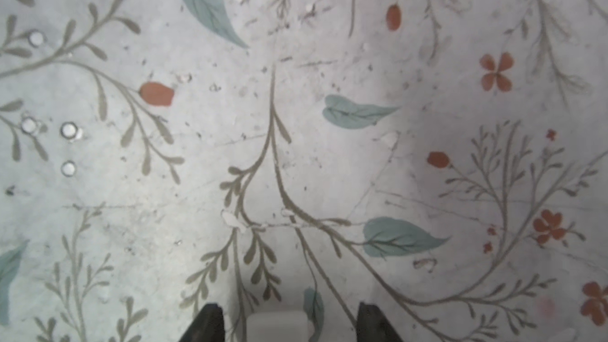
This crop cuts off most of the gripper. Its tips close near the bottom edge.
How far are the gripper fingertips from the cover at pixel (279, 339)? 0.8 inches.
